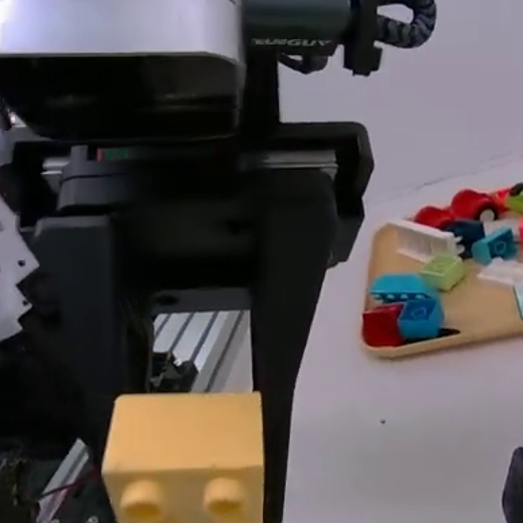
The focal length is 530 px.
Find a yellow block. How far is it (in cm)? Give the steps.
Location: (183, 456)
Endpoints: (104, 477), (262, 475)
Size in the image = sqrt((262 - 104)^2 + (477 - 475)^2) = 158 px
Actual size: about 3.0 cm
Distance = focal length * actual size / size in the image = 530 * 3.0 / 158 = 10.1 cm
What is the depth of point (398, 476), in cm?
37.7
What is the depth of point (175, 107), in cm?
9.6
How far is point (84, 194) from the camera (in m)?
0.129
